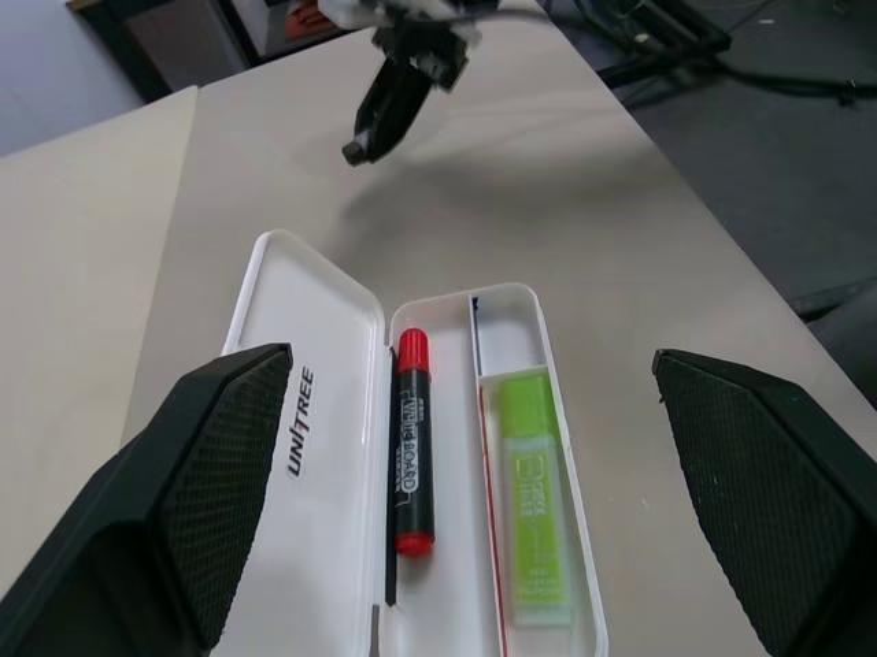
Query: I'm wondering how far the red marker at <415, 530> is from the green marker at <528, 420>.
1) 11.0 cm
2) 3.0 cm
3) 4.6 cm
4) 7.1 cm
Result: 4
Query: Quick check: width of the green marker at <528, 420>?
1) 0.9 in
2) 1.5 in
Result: 1
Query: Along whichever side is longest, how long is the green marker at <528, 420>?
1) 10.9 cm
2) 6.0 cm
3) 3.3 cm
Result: 1
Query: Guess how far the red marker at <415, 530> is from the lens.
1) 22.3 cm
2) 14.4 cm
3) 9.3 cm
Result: 1
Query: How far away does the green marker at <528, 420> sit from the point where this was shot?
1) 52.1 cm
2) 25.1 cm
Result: 2
